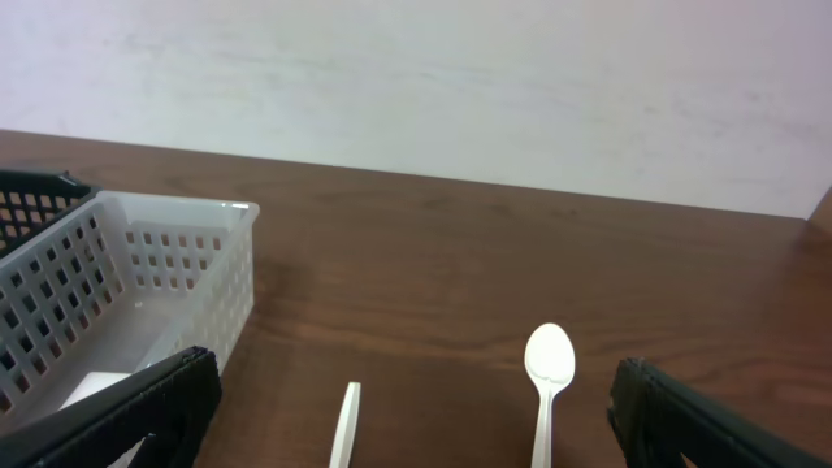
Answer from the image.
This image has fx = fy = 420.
Going by the picture, should the spoon handle at column 544, row 441 be shifted right or left to make it more off-centre?
a: right b: left
-> a
To bring the white basket at column 125, row 285 to the middle of the view, should the image content be dragged left or right?
a: right b: left
-> a
